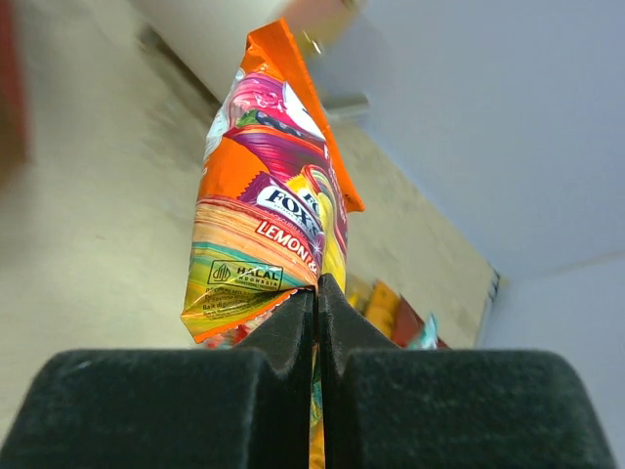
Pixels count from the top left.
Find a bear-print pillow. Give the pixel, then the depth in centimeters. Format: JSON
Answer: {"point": null, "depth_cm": null}
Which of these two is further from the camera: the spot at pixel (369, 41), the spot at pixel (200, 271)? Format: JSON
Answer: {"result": "spot at pixel (369, 41)"}
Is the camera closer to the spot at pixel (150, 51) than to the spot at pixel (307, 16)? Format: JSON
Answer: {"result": false}
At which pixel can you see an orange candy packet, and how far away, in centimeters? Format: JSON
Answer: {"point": [273, 195], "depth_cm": 13.1}
